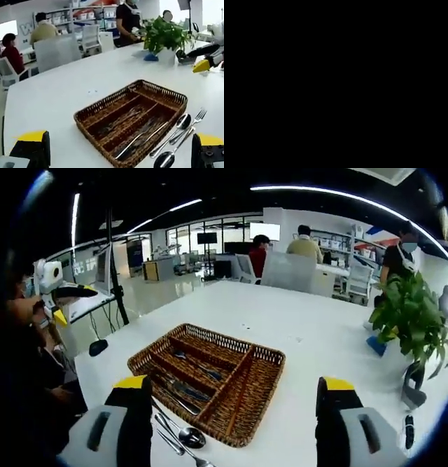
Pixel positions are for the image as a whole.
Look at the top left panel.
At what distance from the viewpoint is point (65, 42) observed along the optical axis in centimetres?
121.2

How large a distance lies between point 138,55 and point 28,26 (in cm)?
457.5

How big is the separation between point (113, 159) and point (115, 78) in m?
0.516

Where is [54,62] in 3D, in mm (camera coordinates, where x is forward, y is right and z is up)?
(1191, -581, 208)

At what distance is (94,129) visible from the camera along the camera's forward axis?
394mm

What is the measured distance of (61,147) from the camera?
1.137 feet

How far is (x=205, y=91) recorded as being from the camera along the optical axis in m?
0.507

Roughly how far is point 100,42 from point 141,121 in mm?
2932

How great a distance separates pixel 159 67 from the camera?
2.645ft

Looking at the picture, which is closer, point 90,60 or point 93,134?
point 93,134

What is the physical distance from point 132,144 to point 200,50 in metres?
0.383

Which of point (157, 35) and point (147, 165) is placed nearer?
point (147, 165)

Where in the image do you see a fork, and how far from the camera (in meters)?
(197,118), 0.381 meters

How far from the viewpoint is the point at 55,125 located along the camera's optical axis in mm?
434

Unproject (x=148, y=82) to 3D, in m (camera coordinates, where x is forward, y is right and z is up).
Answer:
(0.564, 0.165, 0.004)

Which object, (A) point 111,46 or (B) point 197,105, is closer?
(B) point 197,105

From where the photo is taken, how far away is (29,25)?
366.2 cm

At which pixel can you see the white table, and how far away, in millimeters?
[60, 96], 602 millimeters

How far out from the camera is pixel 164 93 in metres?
0.509
